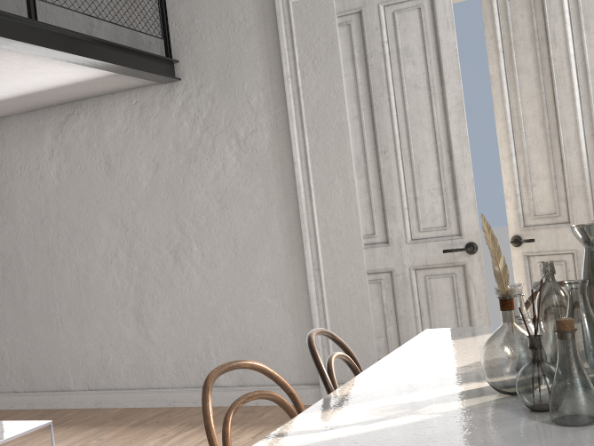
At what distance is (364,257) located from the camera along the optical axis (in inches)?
212

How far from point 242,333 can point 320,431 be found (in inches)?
158

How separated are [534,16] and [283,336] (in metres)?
2.75

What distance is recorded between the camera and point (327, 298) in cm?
549

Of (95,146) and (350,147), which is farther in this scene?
(95,146)

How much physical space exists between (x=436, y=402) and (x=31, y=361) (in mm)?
5333

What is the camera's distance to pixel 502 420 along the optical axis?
5.60 feet

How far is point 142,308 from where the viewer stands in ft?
20.0

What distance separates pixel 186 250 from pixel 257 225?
2.06 feet

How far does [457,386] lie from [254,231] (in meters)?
3.71

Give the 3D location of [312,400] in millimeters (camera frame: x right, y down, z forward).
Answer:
(105, 1244, 5537)

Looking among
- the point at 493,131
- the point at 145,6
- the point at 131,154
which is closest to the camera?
the point at 145,6

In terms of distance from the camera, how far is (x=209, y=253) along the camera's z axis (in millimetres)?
5850

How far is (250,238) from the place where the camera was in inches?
225

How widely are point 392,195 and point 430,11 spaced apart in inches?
48.4

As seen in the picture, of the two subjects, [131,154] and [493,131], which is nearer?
[131,154]

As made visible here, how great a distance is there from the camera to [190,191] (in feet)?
19.3

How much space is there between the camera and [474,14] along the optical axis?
4345 centimetres

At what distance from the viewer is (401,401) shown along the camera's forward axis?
199cm

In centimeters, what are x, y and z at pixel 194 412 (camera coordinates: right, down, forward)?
(-74, 138, 572)

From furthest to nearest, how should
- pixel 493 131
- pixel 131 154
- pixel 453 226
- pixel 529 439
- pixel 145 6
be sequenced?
pixel 493 131 → pixel 131 154 → pixel 145 6 → pixel 453 226 → pixel 529 439

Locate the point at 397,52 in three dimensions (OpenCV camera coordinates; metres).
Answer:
(0.67, -1.14, 5.28)

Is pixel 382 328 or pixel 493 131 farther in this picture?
pixel 493 131
